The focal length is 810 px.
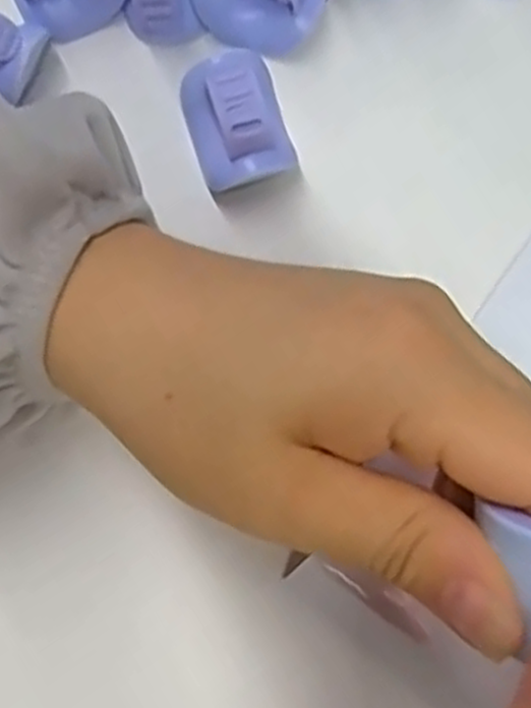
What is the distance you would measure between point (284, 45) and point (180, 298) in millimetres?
135

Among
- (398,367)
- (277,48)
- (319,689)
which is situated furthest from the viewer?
(277,48)

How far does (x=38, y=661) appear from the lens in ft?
0.802

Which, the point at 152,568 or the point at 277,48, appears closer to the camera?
the point at 152,568

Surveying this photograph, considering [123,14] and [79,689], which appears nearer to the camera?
[79,689]

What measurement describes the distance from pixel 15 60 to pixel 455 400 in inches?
7.17

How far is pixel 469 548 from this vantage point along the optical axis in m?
0.160

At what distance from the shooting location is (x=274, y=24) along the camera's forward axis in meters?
0.264

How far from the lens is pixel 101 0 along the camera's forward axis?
0.882ft

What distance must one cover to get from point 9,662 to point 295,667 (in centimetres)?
8.7

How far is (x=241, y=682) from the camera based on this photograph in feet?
0.776

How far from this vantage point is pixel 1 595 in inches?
9.64

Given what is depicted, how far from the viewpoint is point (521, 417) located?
0.515 ft

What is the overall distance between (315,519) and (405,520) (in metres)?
0.018

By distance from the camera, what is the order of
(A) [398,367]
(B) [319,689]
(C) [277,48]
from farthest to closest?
(C) [277,48], (B) [319,689], (A) [398,367]

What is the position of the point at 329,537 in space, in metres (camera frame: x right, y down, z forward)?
(0.013, 0.037, 0.165)

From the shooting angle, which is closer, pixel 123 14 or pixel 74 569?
pixel 74 569

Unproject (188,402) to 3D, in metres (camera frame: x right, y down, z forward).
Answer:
(-0.016, 0.010, 0.164)

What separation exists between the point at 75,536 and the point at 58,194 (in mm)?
114

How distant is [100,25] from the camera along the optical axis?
27.5 cm

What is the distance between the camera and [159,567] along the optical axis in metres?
0.245

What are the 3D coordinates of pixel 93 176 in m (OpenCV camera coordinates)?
(-0.039, -0.041, 0.185)

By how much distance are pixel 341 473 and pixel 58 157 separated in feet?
0.299
